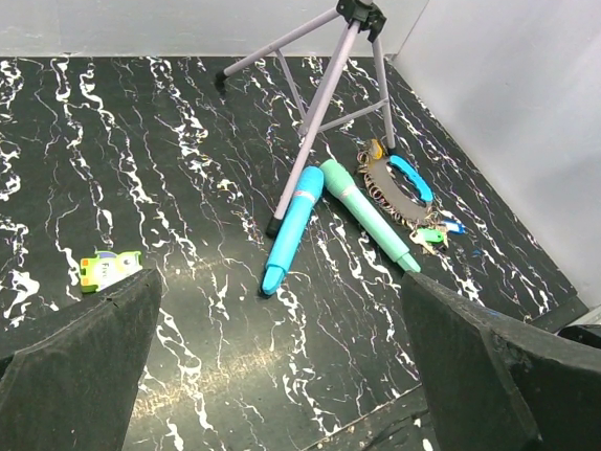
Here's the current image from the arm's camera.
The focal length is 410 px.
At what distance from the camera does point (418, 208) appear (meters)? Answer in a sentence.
The estimated depth of point (418, 208) from the camera is 0.763 meters.
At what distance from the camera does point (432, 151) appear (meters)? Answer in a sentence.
The estimated depth of point (432, 151) from the camera is 0.893 meters.
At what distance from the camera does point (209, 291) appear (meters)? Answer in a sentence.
The estimated depth of point (209, 291) from the camera is 0.530 meters.
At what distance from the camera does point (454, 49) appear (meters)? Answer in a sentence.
The estimated depth of point (454, 49) from the camera is 0.939 meters.
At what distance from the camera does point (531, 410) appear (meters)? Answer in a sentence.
The estimated depth of point (531, 410) from the camera is 0.073 meters.
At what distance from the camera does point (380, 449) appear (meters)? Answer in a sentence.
The estimated depth of point (380, 449) from the camera is 0.495 meters.
